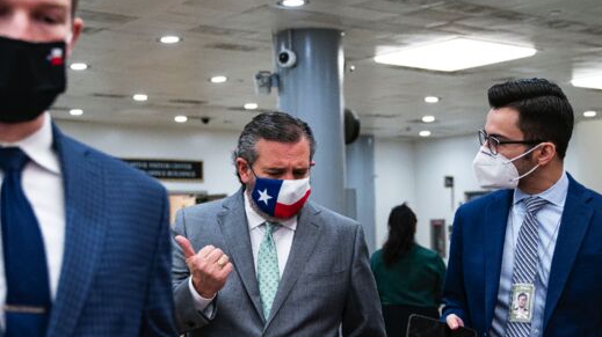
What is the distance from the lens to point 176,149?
2526 centimetres

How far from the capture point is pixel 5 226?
1586 millimetres

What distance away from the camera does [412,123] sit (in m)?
25.6

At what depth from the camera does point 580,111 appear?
24.0 meters

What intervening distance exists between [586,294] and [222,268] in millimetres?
1188

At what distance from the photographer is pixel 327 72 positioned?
40.9 feet

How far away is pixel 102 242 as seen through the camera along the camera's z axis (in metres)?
1.65

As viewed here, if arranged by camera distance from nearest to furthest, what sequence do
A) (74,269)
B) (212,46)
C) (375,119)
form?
(74,269) → (212,46) → (375,119)

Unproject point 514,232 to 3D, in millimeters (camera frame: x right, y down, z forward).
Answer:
(737, 221, 3619)

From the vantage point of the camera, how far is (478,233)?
3668mm

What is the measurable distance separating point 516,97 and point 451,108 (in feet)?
62.0

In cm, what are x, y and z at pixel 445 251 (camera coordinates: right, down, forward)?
(415, 240, 2990)

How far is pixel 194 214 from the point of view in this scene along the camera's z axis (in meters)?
3.76

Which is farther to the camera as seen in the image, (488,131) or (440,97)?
(440,97)

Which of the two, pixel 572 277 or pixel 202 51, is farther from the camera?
pixel 202 51

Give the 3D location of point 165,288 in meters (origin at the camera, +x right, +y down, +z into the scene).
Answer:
(-0.24, 0.21, 1.81)

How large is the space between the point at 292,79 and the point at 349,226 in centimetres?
888

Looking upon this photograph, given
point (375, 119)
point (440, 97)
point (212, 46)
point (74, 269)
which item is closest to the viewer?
point (74, 269)

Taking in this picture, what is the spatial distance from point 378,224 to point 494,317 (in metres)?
26.1

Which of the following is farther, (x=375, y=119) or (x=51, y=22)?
(x=375, y=119)

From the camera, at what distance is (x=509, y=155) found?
366cm

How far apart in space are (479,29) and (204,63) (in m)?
4.38

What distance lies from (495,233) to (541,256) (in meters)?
0.18
